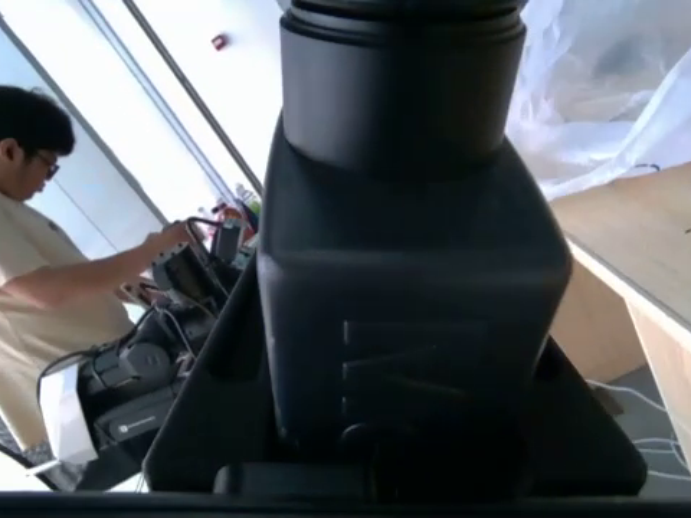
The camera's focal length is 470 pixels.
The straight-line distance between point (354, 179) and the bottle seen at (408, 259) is 1.6 centimeters.
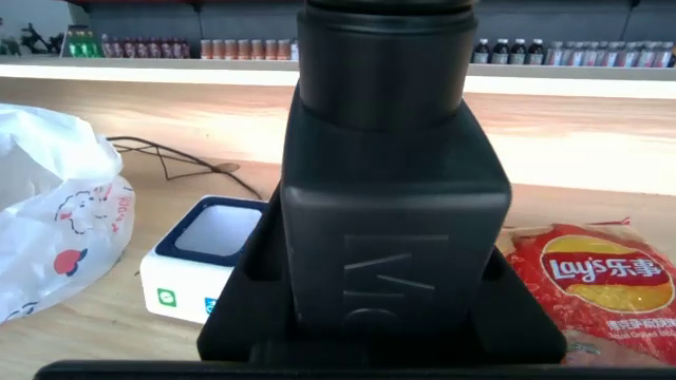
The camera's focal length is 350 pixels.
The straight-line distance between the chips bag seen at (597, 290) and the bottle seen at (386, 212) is 25.7 centimeters.
